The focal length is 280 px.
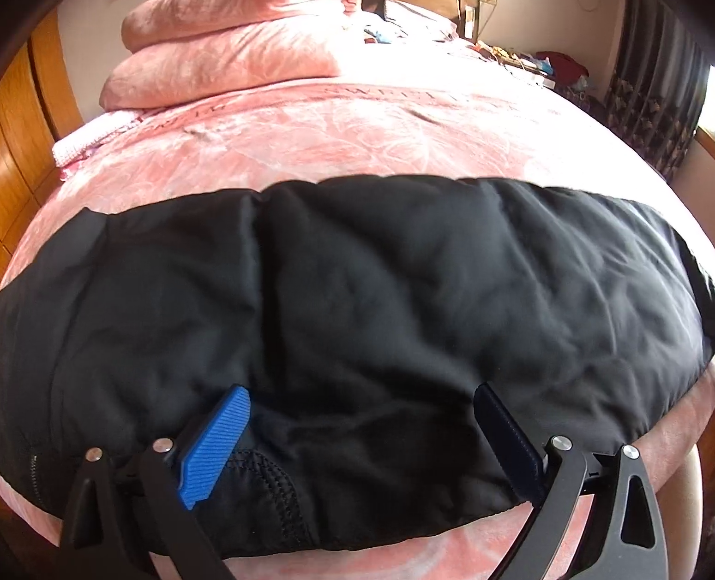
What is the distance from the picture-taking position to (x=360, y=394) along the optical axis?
0.108m

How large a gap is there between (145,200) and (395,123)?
29.1 cm

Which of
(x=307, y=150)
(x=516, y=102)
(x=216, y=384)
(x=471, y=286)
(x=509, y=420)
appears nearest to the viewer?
(x=509, y=420)

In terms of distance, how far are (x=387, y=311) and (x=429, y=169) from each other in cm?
16.7

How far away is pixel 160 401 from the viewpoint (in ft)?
0.312

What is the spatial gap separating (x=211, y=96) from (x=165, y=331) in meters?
0.590

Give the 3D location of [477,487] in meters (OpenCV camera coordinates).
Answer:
(0.048, 0.078, 0.085)

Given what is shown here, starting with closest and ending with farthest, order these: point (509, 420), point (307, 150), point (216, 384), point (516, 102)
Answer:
point (509, 420), point (216, 384), point (307, 150), point (516, 102)

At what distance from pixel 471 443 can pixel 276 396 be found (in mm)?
83

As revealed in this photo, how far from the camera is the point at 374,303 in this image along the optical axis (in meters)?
0.122

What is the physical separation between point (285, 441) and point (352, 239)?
9.5 cm

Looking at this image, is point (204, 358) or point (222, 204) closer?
point (204, 358)

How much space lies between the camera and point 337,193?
14.4 centimetres

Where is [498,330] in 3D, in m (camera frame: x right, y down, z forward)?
(0.066, 0.018, 0.120)

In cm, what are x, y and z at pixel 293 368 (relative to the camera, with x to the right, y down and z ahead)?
(-2.6, 3.2, 11.2)

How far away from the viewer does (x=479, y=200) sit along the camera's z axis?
0.158m

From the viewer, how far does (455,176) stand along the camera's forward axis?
22.8 centimetres

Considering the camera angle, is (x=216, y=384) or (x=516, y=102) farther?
(x=516, y=102)

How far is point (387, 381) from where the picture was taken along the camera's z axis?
11.0 centimetres

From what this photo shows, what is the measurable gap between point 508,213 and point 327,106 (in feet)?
0.964

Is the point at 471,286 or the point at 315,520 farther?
the point at 471,286

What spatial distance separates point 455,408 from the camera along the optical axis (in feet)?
0.347

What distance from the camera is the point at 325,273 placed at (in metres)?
0.126
